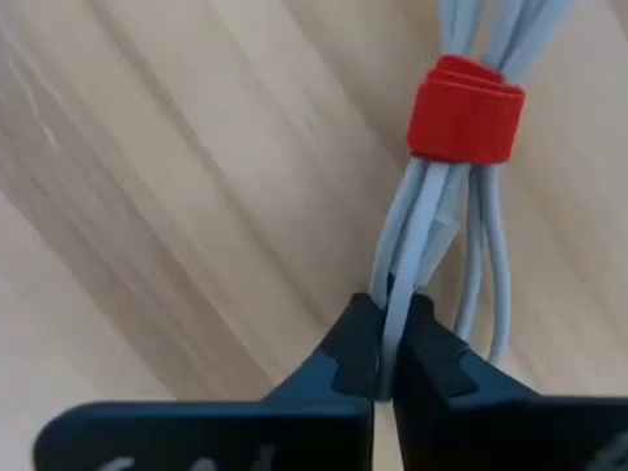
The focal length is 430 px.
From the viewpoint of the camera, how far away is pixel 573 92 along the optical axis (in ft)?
0.291

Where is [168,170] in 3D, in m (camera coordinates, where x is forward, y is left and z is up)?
(0.107, 0.036, 0.016)

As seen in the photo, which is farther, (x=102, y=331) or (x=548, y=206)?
(x=102, y=331)

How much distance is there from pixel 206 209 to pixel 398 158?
4.9cm

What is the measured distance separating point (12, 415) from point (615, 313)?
17.5 centimetres

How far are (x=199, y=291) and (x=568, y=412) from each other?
0.314 feet

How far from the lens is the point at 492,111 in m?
0.078

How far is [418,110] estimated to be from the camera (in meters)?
0.084

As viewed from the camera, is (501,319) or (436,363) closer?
(436,363)

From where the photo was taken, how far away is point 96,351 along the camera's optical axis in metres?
0.125

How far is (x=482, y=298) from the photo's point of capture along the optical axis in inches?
4.17

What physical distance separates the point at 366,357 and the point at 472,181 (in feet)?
0.157

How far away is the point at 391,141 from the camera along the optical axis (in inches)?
3.83

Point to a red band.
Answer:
(465, 107)

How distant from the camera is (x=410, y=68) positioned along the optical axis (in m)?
0.092

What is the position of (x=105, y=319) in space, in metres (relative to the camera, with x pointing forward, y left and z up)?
(0.121, 0.058, -0.024)

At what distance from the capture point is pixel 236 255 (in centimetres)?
11.1

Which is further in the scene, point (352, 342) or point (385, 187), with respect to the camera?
point (385, 187)
